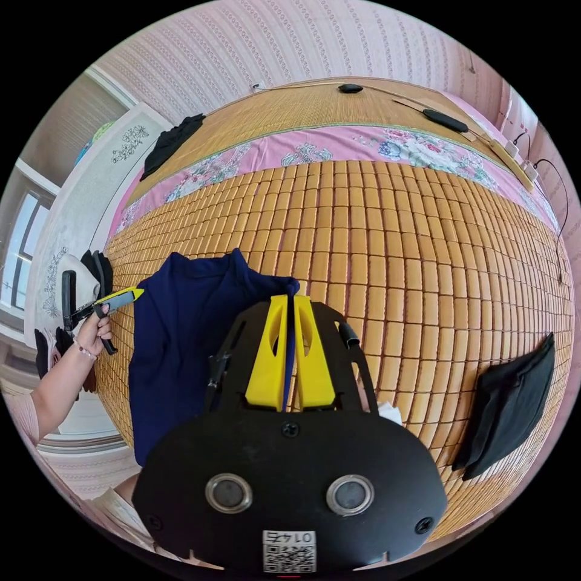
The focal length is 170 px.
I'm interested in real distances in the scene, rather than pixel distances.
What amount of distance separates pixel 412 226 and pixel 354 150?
201 mm

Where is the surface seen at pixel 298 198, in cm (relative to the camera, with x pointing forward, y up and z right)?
(24.6, 15.7, 1.1)

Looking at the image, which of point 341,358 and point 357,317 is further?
point 357,317

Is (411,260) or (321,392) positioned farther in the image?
(411,260)

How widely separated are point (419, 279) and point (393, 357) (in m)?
0.098

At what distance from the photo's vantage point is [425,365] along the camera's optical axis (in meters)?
0.148

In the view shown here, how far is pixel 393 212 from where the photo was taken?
197 mm

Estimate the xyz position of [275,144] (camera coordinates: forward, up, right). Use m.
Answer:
(0.308, 0.364, -0.041)

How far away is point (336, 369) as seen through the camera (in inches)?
2.68

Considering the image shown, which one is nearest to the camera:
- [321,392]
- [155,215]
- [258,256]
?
[321,392]

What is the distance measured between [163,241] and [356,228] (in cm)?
43.6

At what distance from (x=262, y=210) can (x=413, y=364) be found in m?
0.309

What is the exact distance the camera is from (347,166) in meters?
0.238

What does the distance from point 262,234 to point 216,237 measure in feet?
0.316

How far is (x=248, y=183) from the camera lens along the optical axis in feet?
0.956

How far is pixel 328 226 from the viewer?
0.721 feet

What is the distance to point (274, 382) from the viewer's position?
0.211ft

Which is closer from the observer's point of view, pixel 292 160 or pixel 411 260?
pixel 411 260

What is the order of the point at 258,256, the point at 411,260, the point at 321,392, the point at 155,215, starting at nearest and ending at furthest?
1. the point at 321,392
2. the point at 411,260
3. the point at 258,256
4. the point at 155,215

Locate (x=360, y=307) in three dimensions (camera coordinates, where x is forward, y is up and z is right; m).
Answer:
(0.186, -0.012, 0.079)

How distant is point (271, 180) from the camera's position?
10.95 inches

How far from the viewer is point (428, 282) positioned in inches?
6.53

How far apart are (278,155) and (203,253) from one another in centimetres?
26.0
